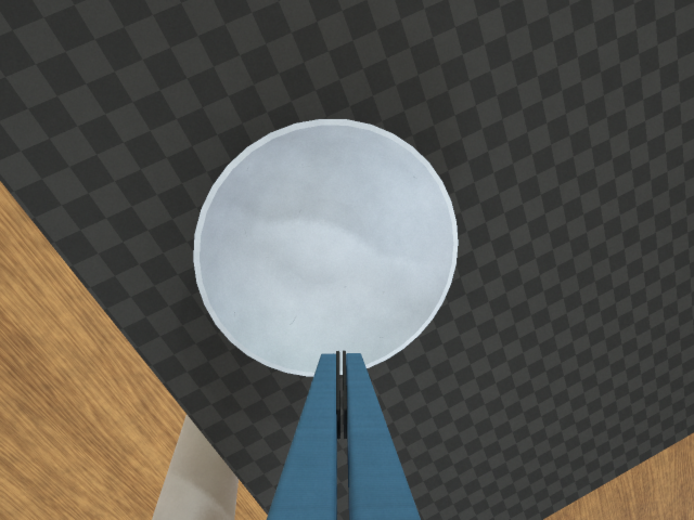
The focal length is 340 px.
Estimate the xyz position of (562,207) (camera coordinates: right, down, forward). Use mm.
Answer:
(178, -43, 281)

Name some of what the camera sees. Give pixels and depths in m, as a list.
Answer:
- bowl (325,245): 0.243 m

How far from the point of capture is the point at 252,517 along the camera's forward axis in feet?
4.943

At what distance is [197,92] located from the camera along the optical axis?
0.670 ft

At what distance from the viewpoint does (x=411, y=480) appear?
33.3 cm

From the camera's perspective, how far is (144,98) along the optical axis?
7.85 inches

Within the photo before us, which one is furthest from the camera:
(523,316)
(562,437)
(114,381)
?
(114,381)

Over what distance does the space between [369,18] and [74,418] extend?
1575 mm

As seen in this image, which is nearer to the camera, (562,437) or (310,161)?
(310,161)

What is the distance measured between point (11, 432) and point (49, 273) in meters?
0.614

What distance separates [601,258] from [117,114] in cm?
38.6

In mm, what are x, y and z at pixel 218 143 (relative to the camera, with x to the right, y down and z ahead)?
(-81, -73, 214)

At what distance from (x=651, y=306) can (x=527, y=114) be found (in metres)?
0.240

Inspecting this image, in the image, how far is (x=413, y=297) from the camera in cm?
23.8

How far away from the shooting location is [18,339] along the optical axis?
43.30 inches

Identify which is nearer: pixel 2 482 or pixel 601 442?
pixel 601 442

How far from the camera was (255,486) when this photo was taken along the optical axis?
29.5 centimetres

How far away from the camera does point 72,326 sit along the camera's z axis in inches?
44.20
